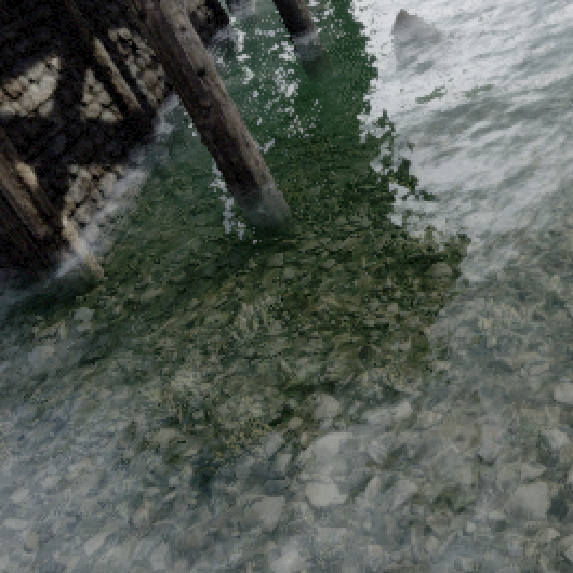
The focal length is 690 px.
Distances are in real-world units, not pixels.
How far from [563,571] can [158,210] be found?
6663mm

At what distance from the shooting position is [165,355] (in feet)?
20.6

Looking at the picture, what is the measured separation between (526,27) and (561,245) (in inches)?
213

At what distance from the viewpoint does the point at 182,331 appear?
255 inches

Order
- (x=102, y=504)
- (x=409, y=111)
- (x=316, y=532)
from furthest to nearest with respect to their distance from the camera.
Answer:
(x=409, y=111)
(x=102, y=504)
(x=316, y=532)

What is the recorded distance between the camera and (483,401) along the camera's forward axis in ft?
14.4

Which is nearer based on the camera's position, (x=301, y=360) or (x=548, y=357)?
(x=548, y=357)

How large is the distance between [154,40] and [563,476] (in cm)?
500

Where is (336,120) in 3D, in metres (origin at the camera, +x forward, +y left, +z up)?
(9.20, -0.70, 2.28)

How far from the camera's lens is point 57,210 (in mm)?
7742

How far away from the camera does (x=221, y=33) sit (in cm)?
1353

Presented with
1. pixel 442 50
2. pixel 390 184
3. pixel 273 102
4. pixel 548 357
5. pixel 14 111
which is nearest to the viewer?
pixel 548 357

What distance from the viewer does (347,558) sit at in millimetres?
3962

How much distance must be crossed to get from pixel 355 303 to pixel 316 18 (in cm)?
969

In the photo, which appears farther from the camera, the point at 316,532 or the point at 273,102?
the point at 273,102

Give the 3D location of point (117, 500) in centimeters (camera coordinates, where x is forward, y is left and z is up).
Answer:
(508, 111, -144)

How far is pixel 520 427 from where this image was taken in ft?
13.5

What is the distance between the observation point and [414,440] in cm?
440

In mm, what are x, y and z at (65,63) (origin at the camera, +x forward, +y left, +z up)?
(8576, 2603, 2721)

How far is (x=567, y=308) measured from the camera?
4.67 meters

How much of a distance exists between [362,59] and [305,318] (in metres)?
6.41

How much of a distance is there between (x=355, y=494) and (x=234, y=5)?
13.6 metres

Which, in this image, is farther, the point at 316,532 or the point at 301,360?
the point at 301,360
